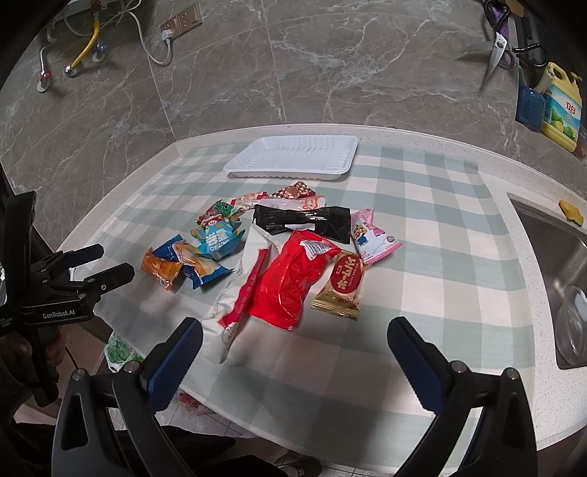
Prompt: Does the red bag near (282, 288) measure less than 7.8 centimeters in width?
1: No 2: Yes
Response: 2: Yes

Prompt: To head to the white tray near (325, 158), should the pale green-and-white checked cloth near (325, 388) move down or up in the image?
1: down 2: up
Response: 2: up

Prompt: Considering the location of the red bag near (282, 288), what displacement along the camera's left/right, up/down and forward/back would the white tray near (325, 158) need to reach it?
1: left by 8 centimeters / down by 25 centimeters / back by 26 centimeters 2: right by 8 centimeters / down by 25 centimeters / back by 26 centimeters 3: right by 8 centimeters / up by 25 centimeters / back by 26 centimeters 4: left by 8 centimeters / up by 25 centimeters / back by 26 centimeters
Response: 1: left by 8 centimeters / down by 25 centimeters / back by 26 centimeters

Prompt: Is the white tray near (325, 158) a place that the pale green-and-white checked cloth near (325, 388) reaches by moving closer to the camera or farther from the camera?
1: farther 2: closer
Response: 1: farther

